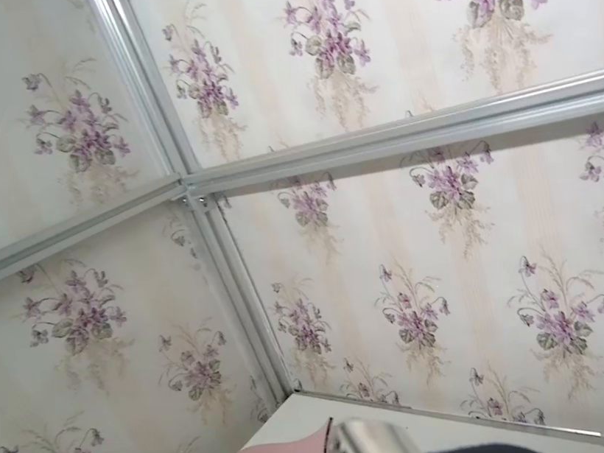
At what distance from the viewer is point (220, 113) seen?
0.774 meters

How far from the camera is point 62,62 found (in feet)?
2.523

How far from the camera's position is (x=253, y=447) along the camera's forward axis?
0.753m

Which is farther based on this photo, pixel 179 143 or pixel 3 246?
pixel 179 143

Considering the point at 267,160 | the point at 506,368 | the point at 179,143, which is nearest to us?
the point at 506,368

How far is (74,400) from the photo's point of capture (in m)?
0.745

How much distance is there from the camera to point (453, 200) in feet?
1.924

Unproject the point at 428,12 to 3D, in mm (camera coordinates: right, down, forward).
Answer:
(138, -213, 518)

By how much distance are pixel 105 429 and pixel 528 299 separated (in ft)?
1.993

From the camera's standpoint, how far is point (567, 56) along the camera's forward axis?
441 millimetres

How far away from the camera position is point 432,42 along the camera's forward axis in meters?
0.529

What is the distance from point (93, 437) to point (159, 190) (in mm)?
334

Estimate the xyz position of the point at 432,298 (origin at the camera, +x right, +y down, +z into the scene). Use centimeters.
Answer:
(18.4, 9.3, 66.1)

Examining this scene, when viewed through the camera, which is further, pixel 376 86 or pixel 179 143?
pixel 179 143

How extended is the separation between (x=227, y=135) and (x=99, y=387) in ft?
1.237

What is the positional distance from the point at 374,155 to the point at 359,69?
10.1 centimetres

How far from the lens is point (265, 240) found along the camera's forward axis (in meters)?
0.832

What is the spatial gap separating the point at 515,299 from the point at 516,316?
0.074ft

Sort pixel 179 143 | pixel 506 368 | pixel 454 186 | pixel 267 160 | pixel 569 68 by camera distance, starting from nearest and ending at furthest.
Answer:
pixel 569 68, pixel 454 186, pixel 506 368, pixel 267 160, pixel 179 143

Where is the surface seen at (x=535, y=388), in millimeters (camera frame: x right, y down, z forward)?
(308, 200, 597)

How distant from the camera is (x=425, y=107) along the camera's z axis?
562 millimetres

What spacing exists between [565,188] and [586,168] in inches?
1.22
